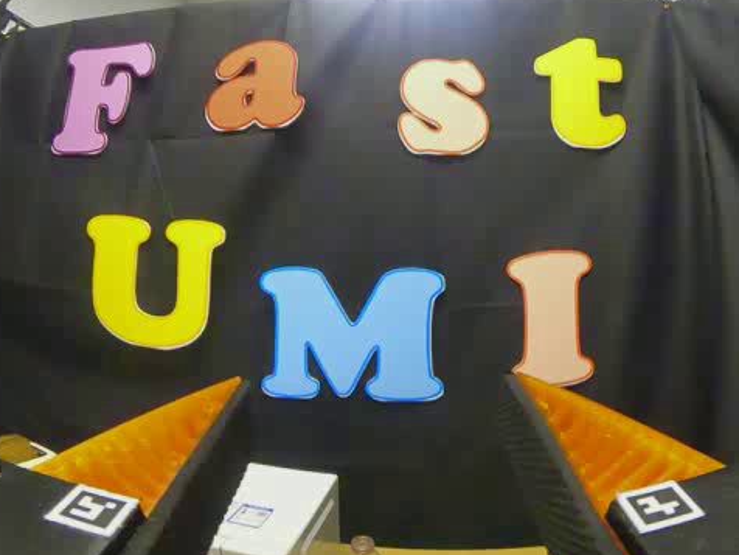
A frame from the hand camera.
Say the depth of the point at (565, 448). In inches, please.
Its depth is about 4.4 in.
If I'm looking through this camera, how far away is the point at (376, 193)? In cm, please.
92.3 cm from the camera.
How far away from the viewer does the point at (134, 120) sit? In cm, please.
Maybe 97.9 cm.
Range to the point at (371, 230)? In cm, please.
Its depth is about 92.0 cm.
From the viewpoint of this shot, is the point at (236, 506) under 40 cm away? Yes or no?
No
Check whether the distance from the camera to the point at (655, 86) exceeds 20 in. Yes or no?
Yes
